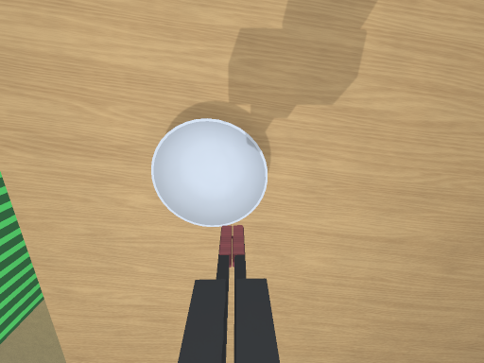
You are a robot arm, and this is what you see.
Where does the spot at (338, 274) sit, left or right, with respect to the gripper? right
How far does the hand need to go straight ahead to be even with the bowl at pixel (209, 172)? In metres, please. about 0.142 metres
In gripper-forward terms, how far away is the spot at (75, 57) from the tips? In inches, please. about 6.1 inches
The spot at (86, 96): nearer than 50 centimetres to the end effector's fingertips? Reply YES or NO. YES
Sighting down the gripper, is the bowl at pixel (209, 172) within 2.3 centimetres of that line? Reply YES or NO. NO
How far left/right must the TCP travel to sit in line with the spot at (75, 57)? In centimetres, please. left 18.7 centimetres
